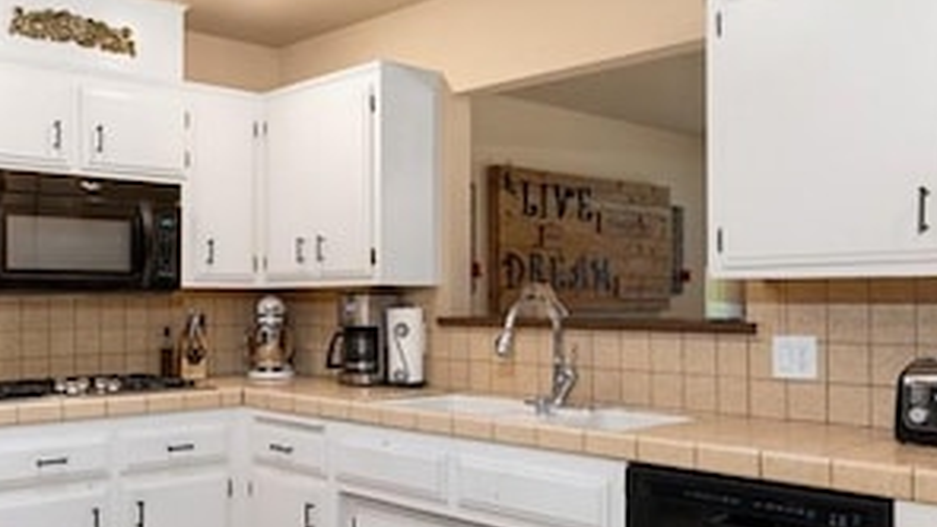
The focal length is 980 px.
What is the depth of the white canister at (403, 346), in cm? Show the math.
Endpoints: (405, 306), (405, 386)
True size ≈ 29.6 cm
Size in the image = 386 - 306 = 80 px
Depth = focal length · true size / size in the image = 980 · 29.6 / 80 = 362.6 cm
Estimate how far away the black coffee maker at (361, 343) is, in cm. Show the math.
Endpoints: (371, 290), (355, 384)
True size ≈ 37.0 cm
Size in the image = √((371 - 355)² + (384 - 290)²) = 95 px
Depth = focal length · true size / size in the image = 980 · 37.0 / 95 = 381.7 cm
